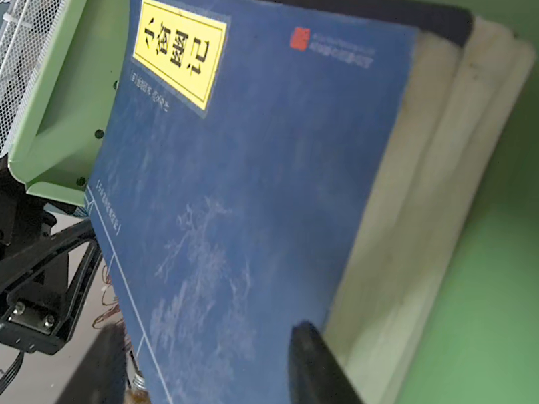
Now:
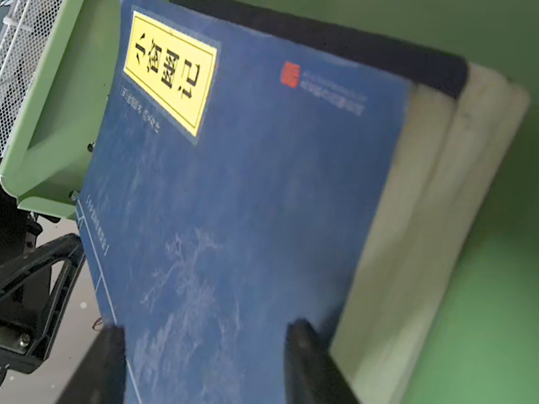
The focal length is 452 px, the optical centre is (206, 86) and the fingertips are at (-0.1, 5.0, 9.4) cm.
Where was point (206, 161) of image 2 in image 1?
[214, 132]
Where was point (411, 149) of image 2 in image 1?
[416, 97]
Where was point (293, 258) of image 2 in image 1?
[300, 214]
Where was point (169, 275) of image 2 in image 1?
[182, 245]
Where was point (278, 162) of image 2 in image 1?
[287, 125]
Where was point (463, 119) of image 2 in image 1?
[470, 68]
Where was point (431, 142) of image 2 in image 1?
[437, 90]
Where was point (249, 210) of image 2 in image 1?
[257, 173]
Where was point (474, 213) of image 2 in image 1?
[478, 179]
